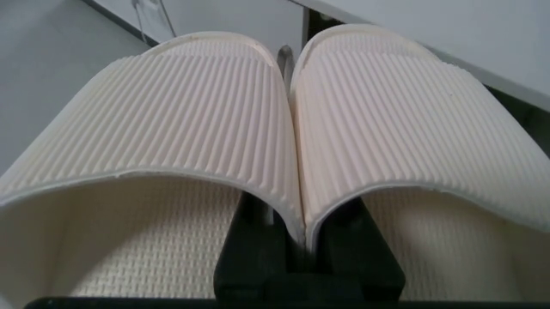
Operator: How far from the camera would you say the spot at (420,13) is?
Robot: 33 cm
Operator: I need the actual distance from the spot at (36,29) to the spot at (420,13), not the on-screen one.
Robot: 217 cm
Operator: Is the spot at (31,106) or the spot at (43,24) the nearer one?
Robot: the spot at (31,106)
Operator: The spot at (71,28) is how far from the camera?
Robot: 169 cm
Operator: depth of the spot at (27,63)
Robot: 157 cm
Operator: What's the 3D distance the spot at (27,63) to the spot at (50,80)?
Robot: 20 cm
